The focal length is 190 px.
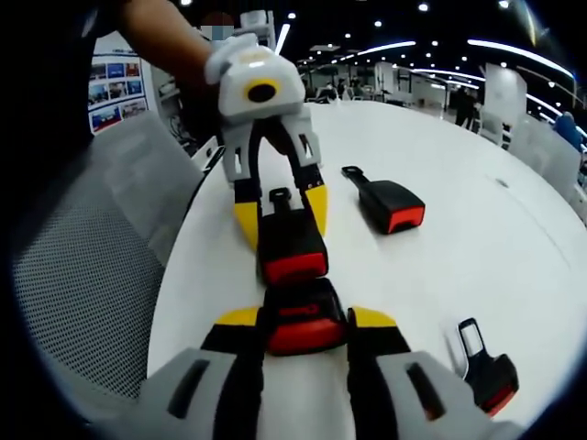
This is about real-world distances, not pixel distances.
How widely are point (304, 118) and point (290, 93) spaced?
0.044m

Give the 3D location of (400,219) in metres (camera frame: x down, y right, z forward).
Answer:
(-0.004, 0.095, 0.167)

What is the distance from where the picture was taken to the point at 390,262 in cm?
15.6

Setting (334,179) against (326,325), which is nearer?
(326,325)

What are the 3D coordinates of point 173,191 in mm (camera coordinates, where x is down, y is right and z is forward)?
(-55, -215, 273)

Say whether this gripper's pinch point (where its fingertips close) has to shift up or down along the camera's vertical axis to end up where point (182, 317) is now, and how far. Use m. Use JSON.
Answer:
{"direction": "down", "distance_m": 0.019}

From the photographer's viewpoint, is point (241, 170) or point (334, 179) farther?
point (334, 179)

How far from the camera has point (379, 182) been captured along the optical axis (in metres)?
0.209

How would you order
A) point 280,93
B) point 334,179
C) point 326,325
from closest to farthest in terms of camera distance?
1. point 326,325
2. point 280,93
3. point 334,179

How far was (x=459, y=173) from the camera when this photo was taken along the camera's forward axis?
27.7 cm

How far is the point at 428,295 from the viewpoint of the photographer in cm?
12.4

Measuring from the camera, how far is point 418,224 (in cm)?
17.5

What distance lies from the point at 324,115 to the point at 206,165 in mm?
542

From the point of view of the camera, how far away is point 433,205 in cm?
21.0

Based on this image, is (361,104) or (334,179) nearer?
(334,179)

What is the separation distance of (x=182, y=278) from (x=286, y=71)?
0.208 m

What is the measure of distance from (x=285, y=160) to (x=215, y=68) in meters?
0.247

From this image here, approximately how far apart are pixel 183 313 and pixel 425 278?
210 mm

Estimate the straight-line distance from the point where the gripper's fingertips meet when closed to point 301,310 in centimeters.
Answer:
2.2

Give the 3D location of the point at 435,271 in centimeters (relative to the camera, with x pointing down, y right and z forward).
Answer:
(4.3, 12.0, 13.9)

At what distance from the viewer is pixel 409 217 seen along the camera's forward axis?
0.168 meters

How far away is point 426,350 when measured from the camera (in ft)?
0.300

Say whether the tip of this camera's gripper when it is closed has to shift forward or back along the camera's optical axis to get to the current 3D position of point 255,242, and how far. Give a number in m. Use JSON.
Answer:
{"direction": "forward", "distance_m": 0.048}

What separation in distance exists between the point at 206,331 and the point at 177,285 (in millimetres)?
64

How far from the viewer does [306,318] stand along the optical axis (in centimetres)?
10.2

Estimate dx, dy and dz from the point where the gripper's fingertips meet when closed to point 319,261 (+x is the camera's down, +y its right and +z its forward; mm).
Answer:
(-35, 9, 9)

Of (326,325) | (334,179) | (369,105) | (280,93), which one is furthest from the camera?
(369,105)
